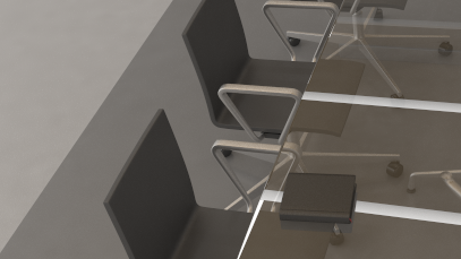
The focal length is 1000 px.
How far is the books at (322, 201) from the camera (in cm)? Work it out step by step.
Opposite edges: (281, 197), (355, 200)
True size ~ 19.3 cm
Size in pixels = sqrt((355 - 281)**2 + (200 - 197)**2) = 74 px
Depth = focal length * true size / size in pixels = 1000 * 19.3 / 74 = 260.8 cm
